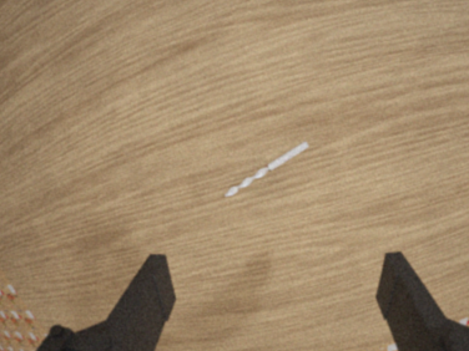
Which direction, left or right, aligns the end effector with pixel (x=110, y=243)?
Left
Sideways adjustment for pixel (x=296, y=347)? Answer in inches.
Right 0.9in
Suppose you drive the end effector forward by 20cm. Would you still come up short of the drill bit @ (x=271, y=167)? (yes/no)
No
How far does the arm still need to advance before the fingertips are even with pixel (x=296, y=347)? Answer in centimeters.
10.0cm
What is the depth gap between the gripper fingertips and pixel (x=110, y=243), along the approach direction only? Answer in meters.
0.100m
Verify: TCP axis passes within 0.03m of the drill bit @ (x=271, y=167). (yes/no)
Yes
